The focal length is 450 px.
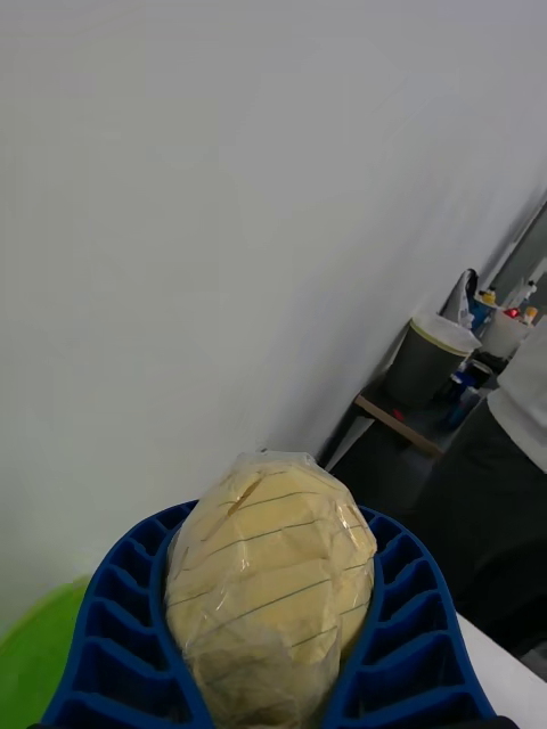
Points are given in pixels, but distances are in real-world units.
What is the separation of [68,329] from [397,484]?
7.311 feet

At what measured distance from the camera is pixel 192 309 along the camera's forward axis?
355 mm

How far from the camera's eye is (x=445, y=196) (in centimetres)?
86.2

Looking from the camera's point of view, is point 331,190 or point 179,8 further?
point 331,190

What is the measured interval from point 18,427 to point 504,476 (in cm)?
89.1

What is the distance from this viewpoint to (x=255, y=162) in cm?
31.9

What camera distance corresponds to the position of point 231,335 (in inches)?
17.27

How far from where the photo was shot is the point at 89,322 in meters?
0.271

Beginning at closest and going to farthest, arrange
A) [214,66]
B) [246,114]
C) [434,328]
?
1. [214,66]
2. [246,114]
3. [434,328]

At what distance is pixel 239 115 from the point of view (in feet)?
0.916

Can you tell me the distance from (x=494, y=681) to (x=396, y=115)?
26.78 inches

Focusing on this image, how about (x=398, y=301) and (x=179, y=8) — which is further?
(x=398, y=301)

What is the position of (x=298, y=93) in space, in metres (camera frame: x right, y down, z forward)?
(0.018, -0.193, 0.314)

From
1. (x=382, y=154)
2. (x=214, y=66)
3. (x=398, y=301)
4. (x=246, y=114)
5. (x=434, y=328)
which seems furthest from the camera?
(x=434, y=328)

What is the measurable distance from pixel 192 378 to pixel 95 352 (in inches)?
5.41

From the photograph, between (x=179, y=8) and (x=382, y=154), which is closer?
(x=179, y=8)

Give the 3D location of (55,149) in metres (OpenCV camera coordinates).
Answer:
(-0.096, -0.096, 0.196)

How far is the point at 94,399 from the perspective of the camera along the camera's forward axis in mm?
315

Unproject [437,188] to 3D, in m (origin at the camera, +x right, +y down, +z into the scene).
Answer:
(0.289, -0.313, 0.780)

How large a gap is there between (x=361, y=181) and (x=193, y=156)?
28.3cm

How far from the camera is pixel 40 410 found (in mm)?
277

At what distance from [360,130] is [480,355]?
2.023 metres

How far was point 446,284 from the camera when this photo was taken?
168.2cm
